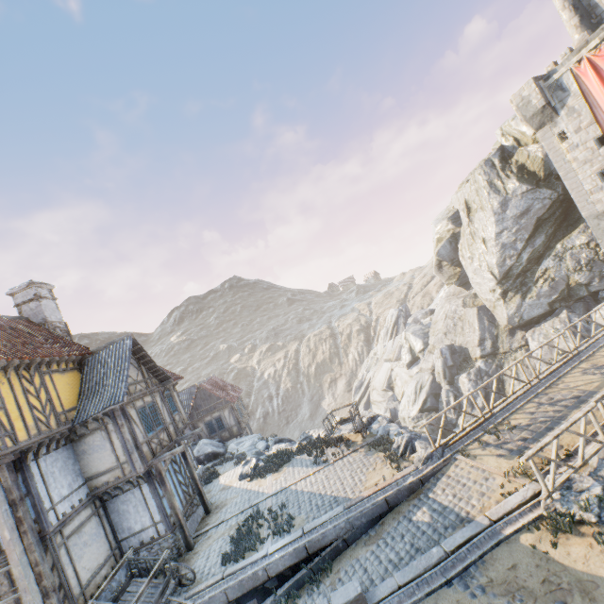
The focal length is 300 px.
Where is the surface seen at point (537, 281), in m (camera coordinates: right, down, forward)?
(18.70, -1.61, 23.98)

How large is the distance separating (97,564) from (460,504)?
43.7 ft

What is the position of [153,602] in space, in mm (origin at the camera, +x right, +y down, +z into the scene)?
(-4733, 9572, 9617)

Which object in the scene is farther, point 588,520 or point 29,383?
point 29,383

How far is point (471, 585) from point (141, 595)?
9538 millimetres

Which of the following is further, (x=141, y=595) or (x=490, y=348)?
(x=490, y=348)

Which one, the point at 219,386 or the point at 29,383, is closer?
the point at 29,383

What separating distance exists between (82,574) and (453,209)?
3930 centimetres

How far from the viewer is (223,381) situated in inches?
1363

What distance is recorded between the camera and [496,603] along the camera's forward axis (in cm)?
605

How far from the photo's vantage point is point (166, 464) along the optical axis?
1334 centimetres

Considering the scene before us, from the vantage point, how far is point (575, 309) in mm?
23078

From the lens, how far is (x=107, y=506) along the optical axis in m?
13.1

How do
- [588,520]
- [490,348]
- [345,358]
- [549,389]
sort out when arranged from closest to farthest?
1. [588,520]
2. [549,389]
3. [490,348]
4. [345,358]

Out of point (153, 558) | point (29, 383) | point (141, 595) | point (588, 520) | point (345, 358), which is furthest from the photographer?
point (345, 358)

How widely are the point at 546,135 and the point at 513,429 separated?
64.8 feet

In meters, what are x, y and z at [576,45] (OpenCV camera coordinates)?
(15.49, -14.48, 17.06)

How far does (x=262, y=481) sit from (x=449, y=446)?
10.1 m

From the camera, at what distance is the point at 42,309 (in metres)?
15.7

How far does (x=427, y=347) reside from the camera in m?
36.9

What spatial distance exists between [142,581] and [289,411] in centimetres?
4311

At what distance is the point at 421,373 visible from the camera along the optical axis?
36000 millimetres

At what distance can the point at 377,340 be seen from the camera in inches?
2227
